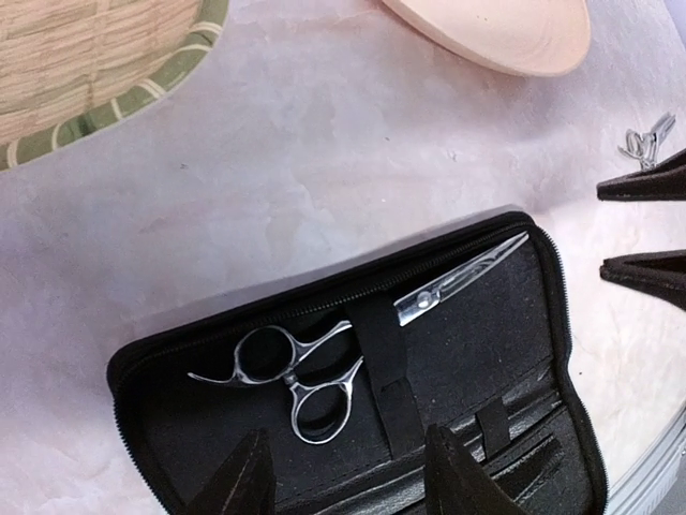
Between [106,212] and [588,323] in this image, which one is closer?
[106,212]

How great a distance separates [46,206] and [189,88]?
7.8 centimetres

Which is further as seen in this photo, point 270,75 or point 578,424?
point 578,424

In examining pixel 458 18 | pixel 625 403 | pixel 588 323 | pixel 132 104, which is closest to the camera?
pixel 132 104

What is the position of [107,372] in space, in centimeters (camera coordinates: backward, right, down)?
(-12.6, -9.4, 4.6)

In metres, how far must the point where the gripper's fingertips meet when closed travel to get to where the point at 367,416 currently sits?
0.061

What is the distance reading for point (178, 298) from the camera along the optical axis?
138 millimetres

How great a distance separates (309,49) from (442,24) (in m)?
0.079

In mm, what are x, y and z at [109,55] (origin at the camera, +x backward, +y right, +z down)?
(-116, -94, -81)

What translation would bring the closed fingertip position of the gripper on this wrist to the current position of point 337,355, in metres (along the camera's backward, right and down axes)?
(-0.053, -0.004, -0.012)

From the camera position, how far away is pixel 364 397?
0.498ft

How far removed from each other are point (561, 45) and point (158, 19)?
238 millimetres

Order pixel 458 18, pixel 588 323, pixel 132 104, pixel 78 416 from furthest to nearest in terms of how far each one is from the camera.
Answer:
pixel 588 323
pixel 458 18
pixel 78 416
pixel 132 104

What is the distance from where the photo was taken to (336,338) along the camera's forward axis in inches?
5.77

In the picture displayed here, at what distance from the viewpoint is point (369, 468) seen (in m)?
0.152

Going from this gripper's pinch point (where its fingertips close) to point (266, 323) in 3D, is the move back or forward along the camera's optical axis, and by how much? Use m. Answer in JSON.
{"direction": "forward", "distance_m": 0.044}

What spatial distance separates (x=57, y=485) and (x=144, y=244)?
0.121 m

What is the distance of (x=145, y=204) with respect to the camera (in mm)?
135

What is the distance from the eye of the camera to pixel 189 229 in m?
0.140

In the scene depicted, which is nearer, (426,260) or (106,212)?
(106,212)

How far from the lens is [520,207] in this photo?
194 millimetres

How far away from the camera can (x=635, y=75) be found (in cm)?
26.0

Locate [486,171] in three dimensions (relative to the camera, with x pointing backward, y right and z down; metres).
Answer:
(-0.187, 0.075, -0.046)

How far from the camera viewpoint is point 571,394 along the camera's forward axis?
0.189 m

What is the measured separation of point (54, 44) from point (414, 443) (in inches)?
9.55

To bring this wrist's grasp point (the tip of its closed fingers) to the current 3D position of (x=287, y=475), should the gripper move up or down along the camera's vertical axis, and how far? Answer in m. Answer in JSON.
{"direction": "down", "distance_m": 0.041}

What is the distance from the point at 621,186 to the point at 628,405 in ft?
0.744
